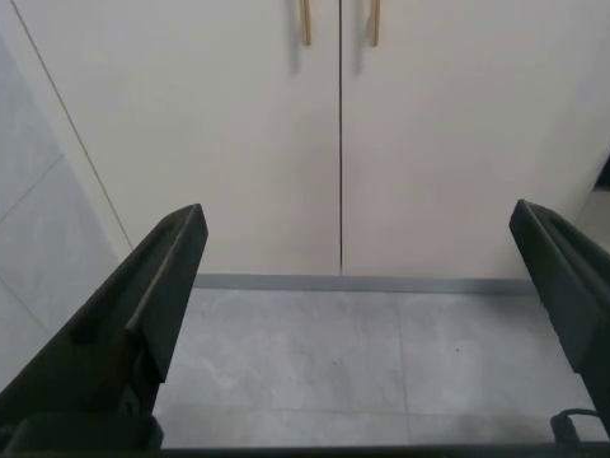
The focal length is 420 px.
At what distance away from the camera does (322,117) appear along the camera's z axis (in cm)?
63.5

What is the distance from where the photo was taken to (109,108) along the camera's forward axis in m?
0.66

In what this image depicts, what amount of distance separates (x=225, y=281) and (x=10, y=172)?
20.25 inches

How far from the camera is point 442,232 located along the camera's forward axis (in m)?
0.78

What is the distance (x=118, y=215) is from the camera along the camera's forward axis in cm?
81.2

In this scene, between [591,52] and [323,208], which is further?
[323,208]

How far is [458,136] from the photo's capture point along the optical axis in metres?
0.63

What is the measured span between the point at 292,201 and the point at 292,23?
30.2 centimetres

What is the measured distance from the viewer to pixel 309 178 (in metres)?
0.72

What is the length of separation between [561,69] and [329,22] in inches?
12.65

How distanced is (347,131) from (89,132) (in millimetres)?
412

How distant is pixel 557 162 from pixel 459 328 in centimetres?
42.8

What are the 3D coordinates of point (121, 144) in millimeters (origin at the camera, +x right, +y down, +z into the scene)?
(-298, -138, 698)

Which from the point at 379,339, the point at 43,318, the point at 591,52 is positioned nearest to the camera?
the point at 591,52

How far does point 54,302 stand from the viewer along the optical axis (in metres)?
0.71

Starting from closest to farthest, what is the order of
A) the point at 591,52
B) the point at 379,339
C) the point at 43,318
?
the point at 591,52, the point at 43,318, the point at 379,339

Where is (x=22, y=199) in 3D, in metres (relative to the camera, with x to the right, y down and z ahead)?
(-0.416, -0.044, 0.638)

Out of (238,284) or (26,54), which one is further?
(238,284)

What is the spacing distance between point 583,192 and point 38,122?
88.8 cm

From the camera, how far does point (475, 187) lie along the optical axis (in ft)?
2.29

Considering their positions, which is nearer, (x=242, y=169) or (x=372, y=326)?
(x=242, y=169)

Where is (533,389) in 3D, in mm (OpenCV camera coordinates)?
(454, 320, 793)

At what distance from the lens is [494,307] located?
0.94m
